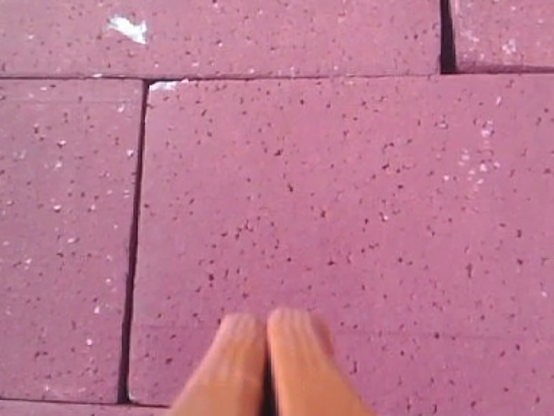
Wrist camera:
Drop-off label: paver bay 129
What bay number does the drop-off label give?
Bay 129
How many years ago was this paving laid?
I can't tell from the photo
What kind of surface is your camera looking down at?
Reddish-pink brick paving
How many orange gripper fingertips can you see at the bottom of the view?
Two
The surface at [235, 94] or the surface at [313, 396], farther from camera?
The surface at [235, 94]
Estimate the distance that separates the paved bricks located at [421, 208] and the surface at [22, 274]. (Unit: centimeters)
15 cm
